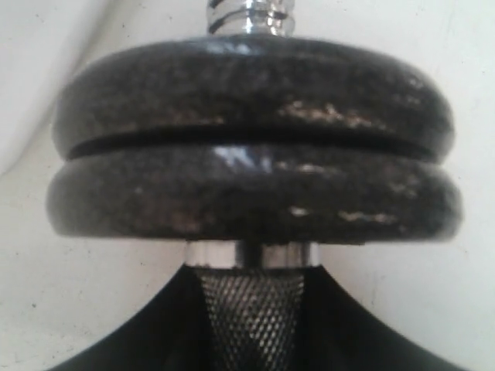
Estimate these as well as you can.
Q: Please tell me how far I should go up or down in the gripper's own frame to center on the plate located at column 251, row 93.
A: up by 6.2 cm
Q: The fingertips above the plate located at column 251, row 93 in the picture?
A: no
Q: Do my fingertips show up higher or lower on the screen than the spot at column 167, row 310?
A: higher
